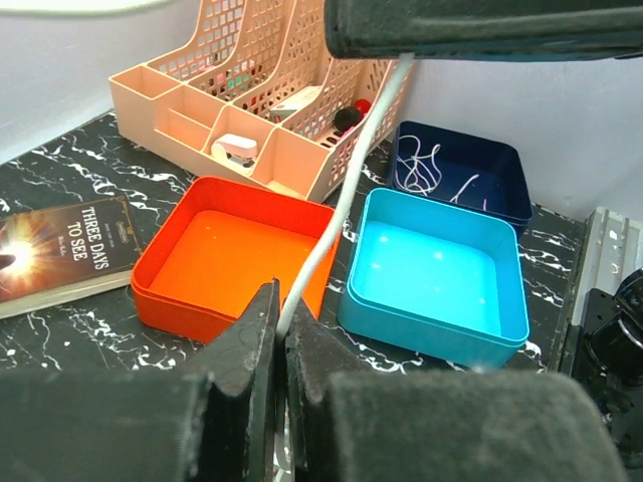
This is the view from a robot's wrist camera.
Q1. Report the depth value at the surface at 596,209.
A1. about 705 millimeters

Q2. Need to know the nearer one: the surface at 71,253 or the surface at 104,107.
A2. the surface at 71,253

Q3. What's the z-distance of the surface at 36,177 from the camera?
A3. about 545 millimeters

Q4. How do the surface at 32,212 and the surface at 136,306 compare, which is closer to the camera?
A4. the surface at 136,306

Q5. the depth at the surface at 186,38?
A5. about 785 millimeters

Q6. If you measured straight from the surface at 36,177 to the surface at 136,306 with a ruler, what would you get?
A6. about 279 millimeters

